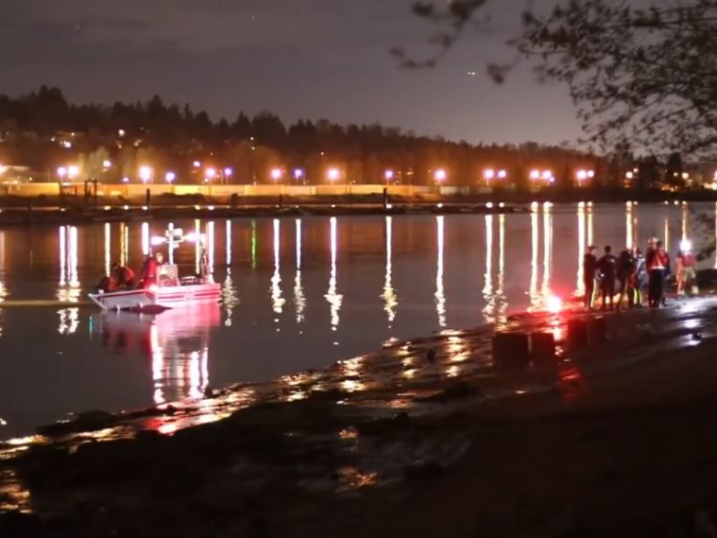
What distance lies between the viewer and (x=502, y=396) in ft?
52.9

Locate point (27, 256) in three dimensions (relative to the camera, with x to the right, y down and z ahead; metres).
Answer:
(-17.65, -0.65, 65.66)

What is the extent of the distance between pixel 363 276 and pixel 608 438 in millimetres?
40380

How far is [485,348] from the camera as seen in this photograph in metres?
24.7

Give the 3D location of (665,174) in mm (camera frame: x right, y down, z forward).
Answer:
(2741, -843, 11032)

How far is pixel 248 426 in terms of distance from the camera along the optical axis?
1528cm

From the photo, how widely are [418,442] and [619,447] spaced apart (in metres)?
2.74

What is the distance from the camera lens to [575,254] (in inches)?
2659

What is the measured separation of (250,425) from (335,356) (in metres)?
11.4

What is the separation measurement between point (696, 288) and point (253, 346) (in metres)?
15.5

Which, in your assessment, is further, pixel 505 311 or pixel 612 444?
pixel 505 311

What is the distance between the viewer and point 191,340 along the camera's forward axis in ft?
99.7

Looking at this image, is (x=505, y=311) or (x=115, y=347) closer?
(x=115, y=347)

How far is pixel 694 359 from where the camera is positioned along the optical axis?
17386 mm

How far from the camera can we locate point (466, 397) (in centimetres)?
1648

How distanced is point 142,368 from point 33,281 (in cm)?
2545

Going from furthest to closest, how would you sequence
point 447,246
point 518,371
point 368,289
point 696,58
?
point 447,246 > point 368,289 > point 518,371 > point 696,58

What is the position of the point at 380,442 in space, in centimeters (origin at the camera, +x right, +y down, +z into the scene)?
(24, 191, 1357)

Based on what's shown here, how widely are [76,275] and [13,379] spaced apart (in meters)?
29.2

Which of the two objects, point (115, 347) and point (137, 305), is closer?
point (115, 347)

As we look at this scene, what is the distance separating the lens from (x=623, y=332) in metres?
23.6

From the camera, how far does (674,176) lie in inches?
434

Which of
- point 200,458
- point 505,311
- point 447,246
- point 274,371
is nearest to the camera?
point 200,458
